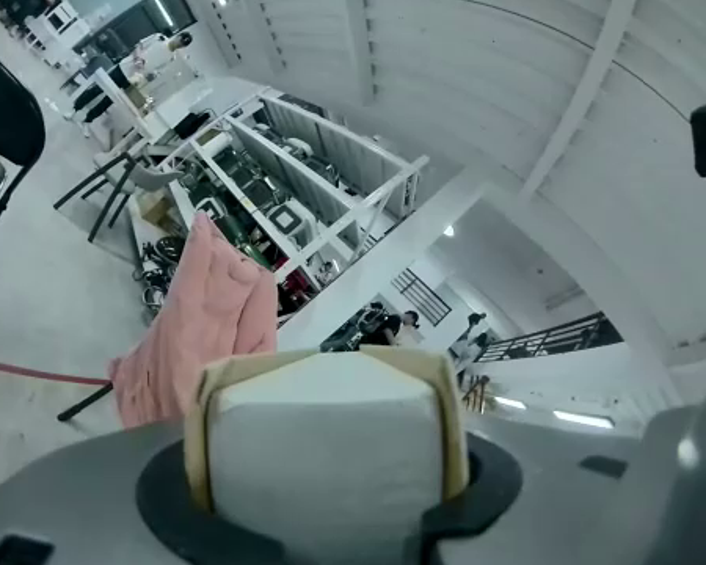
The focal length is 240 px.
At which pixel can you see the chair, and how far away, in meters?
(209,314), 0.725 meters

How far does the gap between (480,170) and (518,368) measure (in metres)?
4.175

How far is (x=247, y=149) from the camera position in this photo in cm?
206.3

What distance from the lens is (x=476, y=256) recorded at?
6.441 meters

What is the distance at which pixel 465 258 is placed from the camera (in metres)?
6.523

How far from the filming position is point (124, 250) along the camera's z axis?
1421mm

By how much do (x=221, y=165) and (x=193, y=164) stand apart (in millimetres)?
396

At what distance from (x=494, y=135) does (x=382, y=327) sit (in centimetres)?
270.8

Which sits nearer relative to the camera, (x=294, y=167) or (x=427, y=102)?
(x=294, y=167)

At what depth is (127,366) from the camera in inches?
18.74

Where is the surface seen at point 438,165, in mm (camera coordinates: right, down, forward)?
(865, -1157, 2184)

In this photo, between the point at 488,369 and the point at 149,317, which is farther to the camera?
the point at 488,369

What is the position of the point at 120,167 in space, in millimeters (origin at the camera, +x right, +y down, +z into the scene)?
(-1628, -835, 1123)

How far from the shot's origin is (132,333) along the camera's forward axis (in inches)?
41.00

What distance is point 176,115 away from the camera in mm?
3341

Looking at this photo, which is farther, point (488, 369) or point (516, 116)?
point (488, 369)

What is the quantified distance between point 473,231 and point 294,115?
605.7 centimetres

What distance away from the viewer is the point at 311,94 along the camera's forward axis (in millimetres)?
2748
